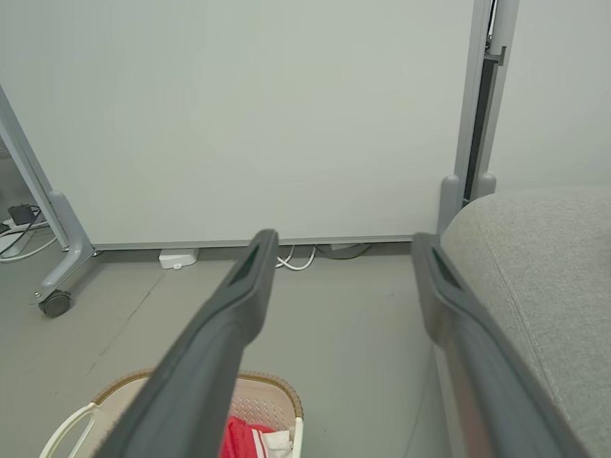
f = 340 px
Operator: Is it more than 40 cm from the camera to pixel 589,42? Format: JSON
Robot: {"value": true}
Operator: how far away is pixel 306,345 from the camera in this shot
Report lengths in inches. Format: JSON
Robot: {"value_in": 27.3}
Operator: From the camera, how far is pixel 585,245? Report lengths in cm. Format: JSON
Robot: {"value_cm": 30.8}
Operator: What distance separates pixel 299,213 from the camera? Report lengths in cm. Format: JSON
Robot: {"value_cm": 83.3}
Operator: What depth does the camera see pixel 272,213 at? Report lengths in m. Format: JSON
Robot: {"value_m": 0.843}
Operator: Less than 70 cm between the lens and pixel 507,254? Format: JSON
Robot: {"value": true}
